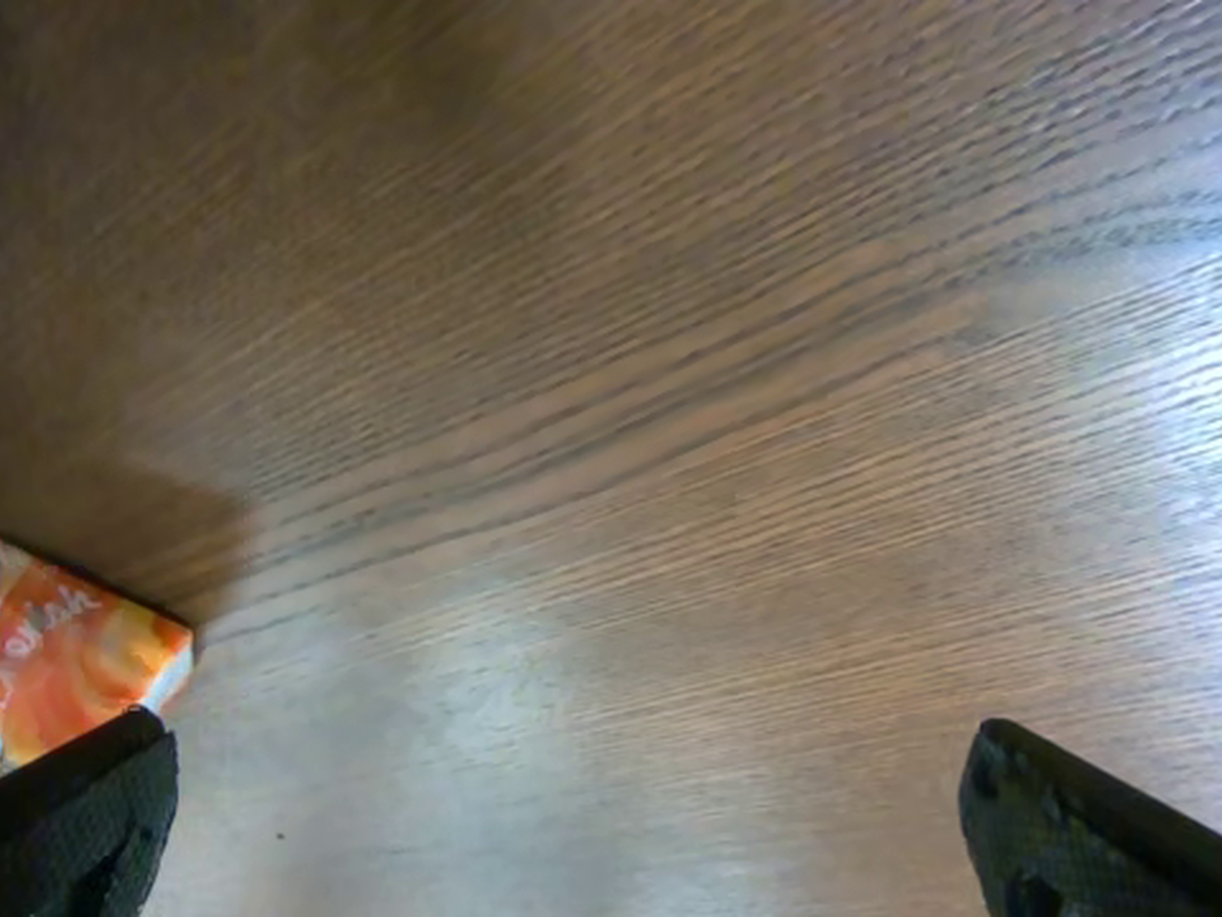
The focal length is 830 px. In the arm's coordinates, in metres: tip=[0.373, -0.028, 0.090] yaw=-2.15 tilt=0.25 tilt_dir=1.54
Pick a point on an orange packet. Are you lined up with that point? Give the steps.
Orange packet: pixel (72, 658)
Where the gripper would land: (664, 382)
Error right in the image ≈ -0.161 m
Error up in the image ≈ -0.094 m
Image right, in the arm's axes = (cos(yaw), sin(yaw)) = (cos(-2.15), sin(-2.15)) = (-0.547, -0.837)
Image up, in the arm's axes = (-sin(yaw), cos(yaw)) = (0.837, -0.547)
Move = error right × image right + error up × image up = -0.161 × (-0.547, -0.837) + (-0.094) × (0.837, -0.547) = (0.009, 0.186) m
Goal = tip + move = (0.373, -0.028) + (0.009, 0.186) = (0.382, 0.158) m
Distance to move = √(0.009² + 0.186²) = 0.186 m
Lined up (within 0.02 m)? 0.186 ≥ 0.02, so no
